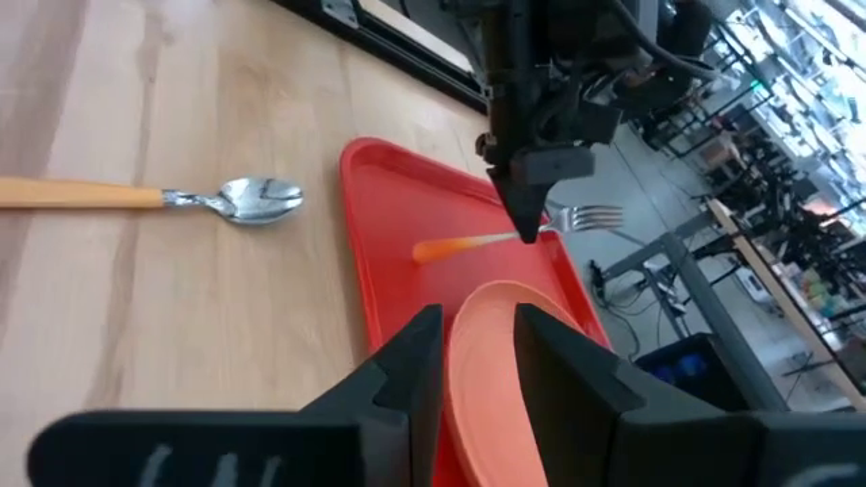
Tell me: is the fork near [447, 249] closer to or farther from the camera than the yellow handle near [25, 194]?
farther
Moving the spoon near [257, 200] horizontally to reach the fork near [447, 249]: right or left?
right
Can you confirm whether the gripper is to the right of the yellow handle near [25, 194]? Yes or no?
yes
Along the gripper's pointing axis, does a displacement of 20 in leave the fingertips short of the plane level with the spoon near [257, 200]? Yes or no?
no
